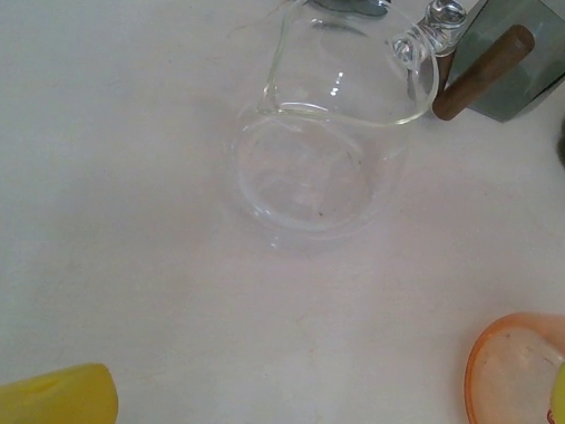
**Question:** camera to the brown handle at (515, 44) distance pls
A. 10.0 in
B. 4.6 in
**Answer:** A

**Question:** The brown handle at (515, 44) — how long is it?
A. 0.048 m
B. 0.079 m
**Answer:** B

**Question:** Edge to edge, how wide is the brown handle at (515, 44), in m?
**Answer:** 0.018 m

